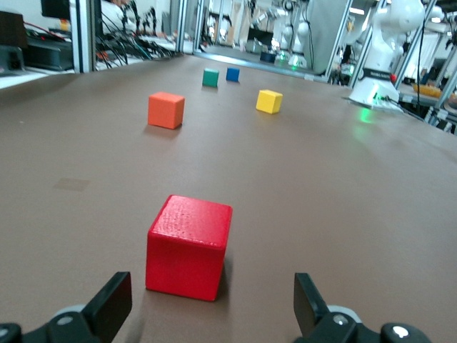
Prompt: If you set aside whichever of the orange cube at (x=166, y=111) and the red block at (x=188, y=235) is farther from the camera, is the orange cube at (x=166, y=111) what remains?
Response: no

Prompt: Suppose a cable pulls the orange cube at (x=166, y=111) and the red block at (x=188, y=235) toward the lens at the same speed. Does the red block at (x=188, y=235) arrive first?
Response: yes

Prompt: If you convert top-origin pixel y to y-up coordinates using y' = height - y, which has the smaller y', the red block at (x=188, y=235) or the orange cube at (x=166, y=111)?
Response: the red block

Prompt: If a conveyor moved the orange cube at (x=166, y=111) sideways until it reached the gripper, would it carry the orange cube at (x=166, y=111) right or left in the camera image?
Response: right

